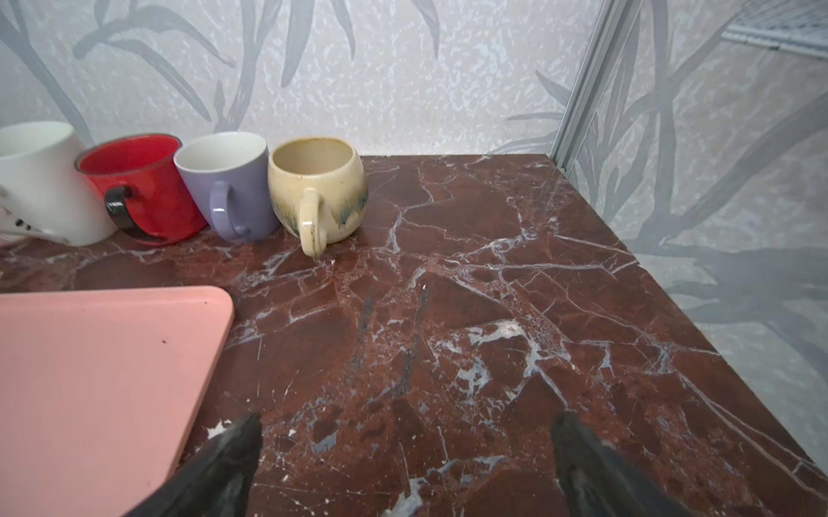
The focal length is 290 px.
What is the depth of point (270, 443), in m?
0.196
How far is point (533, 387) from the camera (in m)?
0.226
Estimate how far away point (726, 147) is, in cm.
29.4
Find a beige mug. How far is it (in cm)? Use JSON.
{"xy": [318, 188], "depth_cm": 26.9}
